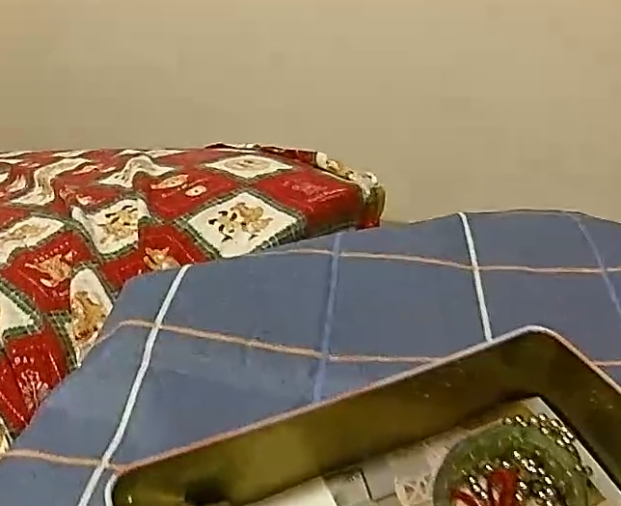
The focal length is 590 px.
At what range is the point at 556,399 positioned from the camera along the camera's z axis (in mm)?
256

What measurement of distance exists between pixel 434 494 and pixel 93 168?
1.935 ft

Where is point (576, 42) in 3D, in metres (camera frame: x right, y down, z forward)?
(0.594, -0.468, 1.143)

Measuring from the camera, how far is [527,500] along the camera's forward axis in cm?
20.0

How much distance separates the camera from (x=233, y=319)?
32.4cm

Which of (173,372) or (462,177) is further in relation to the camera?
(462,177)

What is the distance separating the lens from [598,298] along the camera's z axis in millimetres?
343

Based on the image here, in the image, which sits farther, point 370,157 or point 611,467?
point 370,157

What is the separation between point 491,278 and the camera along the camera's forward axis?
0.369 meters

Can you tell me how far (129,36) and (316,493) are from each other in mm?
1688

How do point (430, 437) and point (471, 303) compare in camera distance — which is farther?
point (471, 303)

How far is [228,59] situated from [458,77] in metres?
0.617

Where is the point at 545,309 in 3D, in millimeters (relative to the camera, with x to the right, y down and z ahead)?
(143, 27, 339)

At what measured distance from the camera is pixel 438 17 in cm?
126.3

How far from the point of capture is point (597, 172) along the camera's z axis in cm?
125.5

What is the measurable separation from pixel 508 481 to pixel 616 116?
1211 mm

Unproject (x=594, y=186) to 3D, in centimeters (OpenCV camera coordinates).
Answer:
(67.0, -18.0, 127.3)

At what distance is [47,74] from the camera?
186.1cm

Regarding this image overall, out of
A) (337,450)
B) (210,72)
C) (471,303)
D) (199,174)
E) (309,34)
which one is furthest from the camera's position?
(210,72)

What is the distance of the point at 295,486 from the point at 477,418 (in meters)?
0.092

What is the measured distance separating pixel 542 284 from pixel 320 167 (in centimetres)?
32.9

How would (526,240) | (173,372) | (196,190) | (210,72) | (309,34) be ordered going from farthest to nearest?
(210,72) > (309,34) > (196,190) > (526,240) > (173,372)

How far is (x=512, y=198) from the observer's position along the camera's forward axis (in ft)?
4.572
